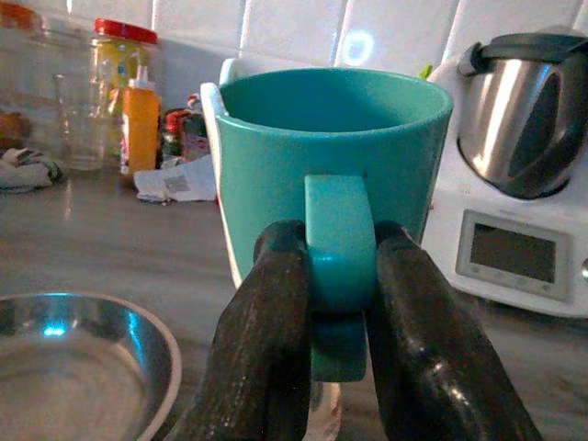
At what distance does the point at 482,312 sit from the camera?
1.315ft

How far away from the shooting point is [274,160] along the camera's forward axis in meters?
0.094

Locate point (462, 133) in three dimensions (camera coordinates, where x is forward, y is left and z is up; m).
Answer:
(0.502, -0.233, 0.111)

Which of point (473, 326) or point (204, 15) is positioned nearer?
point (473, 326)

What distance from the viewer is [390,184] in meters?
0.099

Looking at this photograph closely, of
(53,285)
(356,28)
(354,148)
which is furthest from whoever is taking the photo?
(356,28)

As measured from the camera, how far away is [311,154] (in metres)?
0.090

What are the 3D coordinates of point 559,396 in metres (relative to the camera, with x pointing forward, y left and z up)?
(0.292, -0.214, -0.144)

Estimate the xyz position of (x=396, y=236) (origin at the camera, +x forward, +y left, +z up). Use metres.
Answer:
(0.084, -0.024, -0.005)

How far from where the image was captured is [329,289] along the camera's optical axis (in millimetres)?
76

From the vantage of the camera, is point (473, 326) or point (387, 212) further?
point (387, 212)

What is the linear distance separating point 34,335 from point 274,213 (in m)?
0.219

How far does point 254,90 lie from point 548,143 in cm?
39.2

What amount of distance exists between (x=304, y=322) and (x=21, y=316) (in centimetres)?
25.0

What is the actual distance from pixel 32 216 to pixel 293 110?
0.401m

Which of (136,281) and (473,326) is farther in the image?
(136,281)

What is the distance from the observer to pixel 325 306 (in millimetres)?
79

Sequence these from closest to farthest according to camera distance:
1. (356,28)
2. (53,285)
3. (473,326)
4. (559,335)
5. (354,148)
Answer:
1. (473,326)
2. (354,148)
3. (53,285)
4. (559,335)
5. (356,28)

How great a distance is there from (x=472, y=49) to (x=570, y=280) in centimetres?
30.1

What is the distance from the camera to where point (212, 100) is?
4.39 inches

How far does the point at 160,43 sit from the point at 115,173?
256 mm

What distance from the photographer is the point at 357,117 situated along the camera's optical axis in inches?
6.59

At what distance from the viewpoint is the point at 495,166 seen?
462 mm
